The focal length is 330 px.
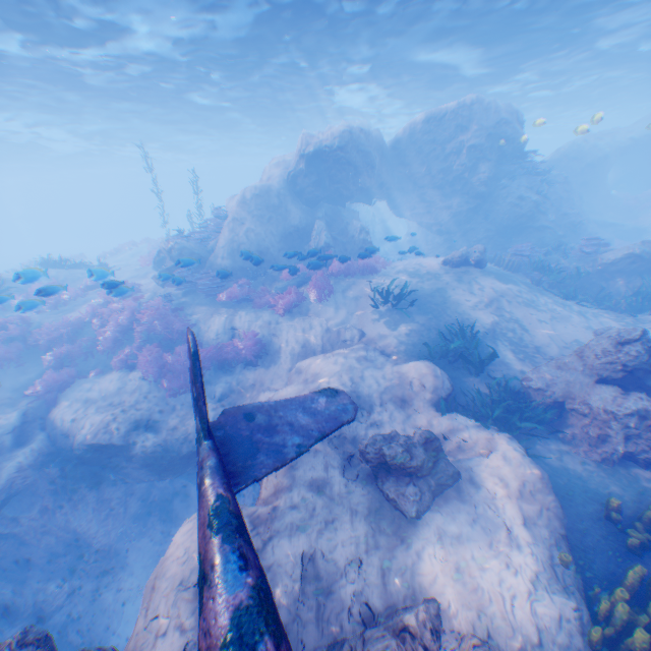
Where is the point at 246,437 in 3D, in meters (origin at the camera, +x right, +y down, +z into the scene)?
(-1.25, 1.78, 5.15)

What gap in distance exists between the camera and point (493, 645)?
3648 millimetres

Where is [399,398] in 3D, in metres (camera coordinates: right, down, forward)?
(1.95, 1.92, 8.60)

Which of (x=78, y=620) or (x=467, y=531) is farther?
(x=78, y=620)

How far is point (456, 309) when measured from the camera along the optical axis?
1170 centimetres

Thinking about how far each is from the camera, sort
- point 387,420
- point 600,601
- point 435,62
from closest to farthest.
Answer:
point 600,601, point 387,420, point 435,62

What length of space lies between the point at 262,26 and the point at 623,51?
2295 cm

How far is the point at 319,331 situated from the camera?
12250 millimetres

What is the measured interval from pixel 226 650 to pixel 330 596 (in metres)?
2.12

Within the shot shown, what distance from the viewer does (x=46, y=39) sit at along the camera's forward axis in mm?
14258

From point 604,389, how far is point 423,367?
3905mm

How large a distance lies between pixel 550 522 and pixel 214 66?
79.5 feet

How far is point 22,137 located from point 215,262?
31.9m

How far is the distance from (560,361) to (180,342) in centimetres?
1310

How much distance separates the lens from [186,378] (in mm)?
11930

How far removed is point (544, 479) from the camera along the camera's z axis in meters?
5.36

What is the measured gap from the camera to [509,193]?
1850 centimetres

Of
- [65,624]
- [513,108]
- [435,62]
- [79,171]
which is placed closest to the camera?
[65,624]

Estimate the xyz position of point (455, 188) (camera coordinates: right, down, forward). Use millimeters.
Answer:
(7751, -8176, 19453)

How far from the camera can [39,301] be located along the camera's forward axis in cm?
1002

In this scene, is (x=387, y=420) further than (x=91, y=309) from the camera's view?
No

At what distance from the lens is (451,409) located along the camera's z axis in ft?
27.8
